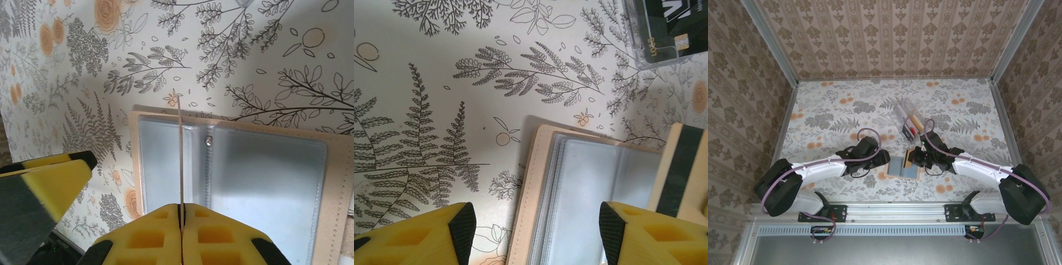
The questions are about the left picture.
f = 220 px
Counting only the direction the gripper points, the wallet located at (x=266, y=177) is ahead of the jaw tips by 0.03 m.
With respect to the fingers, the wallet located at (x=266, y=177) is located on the right.
